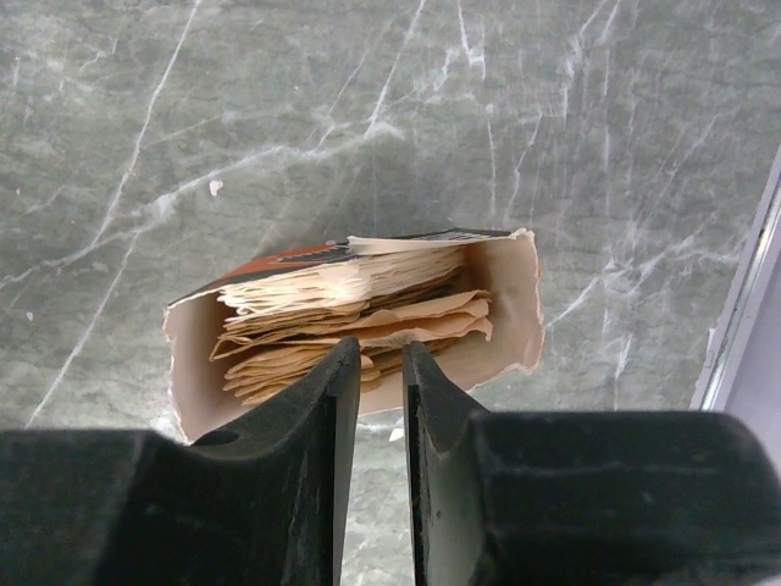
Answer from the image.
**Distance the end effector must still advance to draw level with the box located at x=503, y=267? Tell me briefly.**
About 0.051m along the axis.

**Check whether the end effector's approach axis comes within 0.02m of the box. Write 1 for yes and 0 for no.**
0

